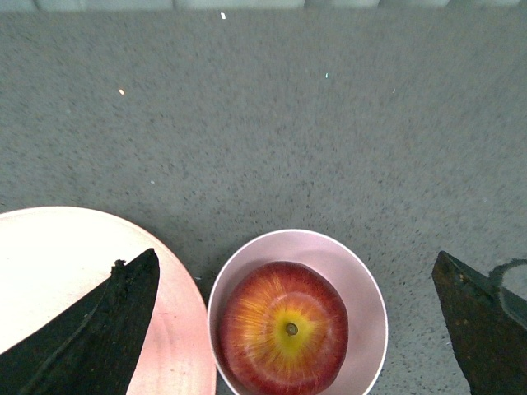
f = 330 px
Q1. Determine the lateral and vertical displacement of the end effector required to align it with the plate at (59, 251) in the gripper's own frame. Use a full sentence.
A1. The in-plane displacement from the gripper axis to the plate at (59, 251) amounts to 15.9 centimeters to the left and 8.3 centimeters down.

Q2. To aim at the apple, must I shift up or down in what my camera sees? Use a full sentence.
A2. In the camera picture, the jaws need to travel toward the apple by going down.

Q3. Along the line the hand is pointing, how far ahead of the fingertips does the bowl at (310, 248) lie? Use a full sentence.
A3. The bowl lies ahead of the gripper tips, along the gripper axis, by 11.6 centimeters.

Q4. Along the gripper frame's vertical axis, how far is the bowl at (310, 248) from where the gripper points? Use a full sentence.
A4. In the gripper frame, the vertical correction needed to align with the bowl at (310, 248) is 8.5 centimeters down.

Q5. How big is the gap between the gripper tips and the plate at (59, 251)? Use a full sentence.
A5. The plate at (59, 251) lies roughly 21.0 centimeters from the fingertips.

